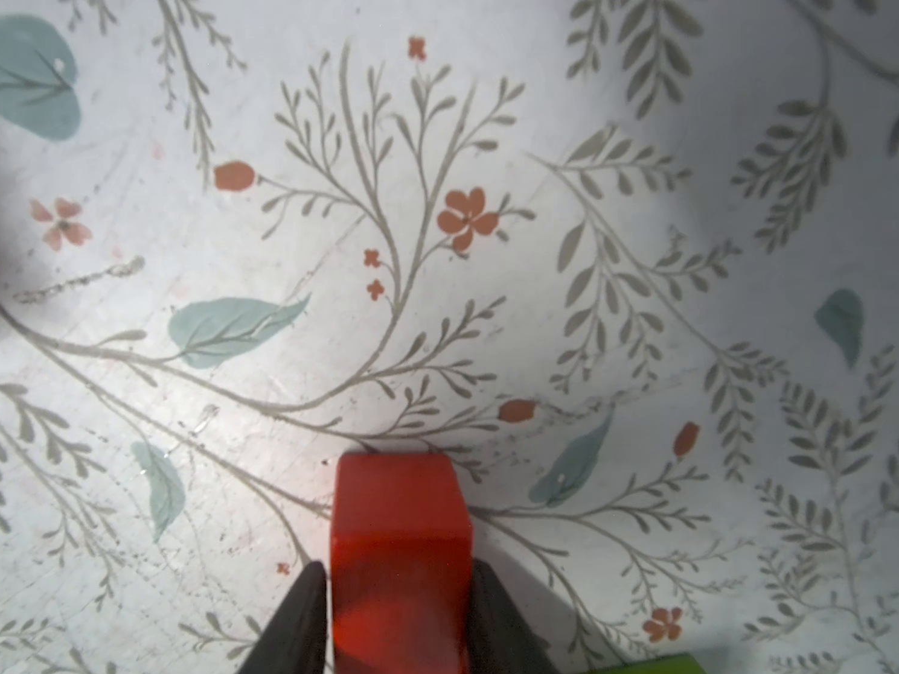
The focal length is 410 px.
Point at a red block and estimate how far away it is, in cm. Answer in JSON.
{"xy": [400, 526], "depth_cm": 8.1}
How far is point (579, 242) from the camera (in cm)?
9.7
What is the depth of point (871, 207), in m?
0.10
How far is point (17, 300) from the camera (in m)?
0.09
